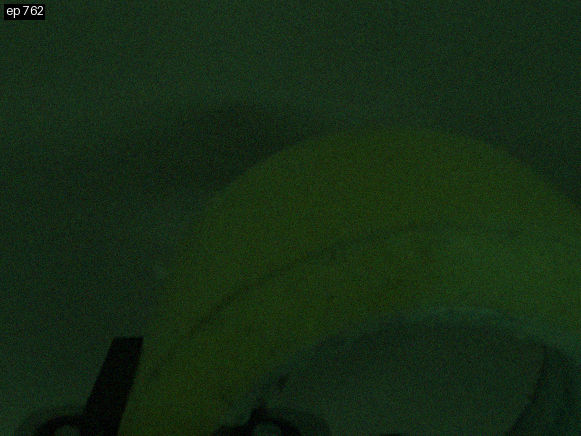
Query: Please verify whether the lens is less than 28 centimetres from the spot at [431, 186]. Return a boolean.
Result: True
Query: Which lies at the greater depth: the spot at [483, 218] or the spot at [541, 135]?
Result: The spot at [541, 135].
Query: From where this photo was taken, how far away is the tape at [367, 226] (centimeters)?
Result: About 11.1 centimetres.
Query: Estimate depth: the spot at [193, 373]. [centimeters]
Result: About 11.5 centimetres.
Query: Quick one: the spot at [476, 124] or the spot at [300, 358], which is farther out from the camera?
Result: The spot at [476, 124].
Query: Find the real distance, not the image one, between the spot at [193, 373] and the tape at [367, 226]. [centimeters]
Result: About 3.7 centimetres.
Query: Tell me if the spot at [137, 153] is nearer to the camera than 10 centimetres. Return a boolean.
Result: False
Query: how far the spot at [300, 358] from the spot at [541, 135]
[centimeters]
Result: About 14.7 centimetres.
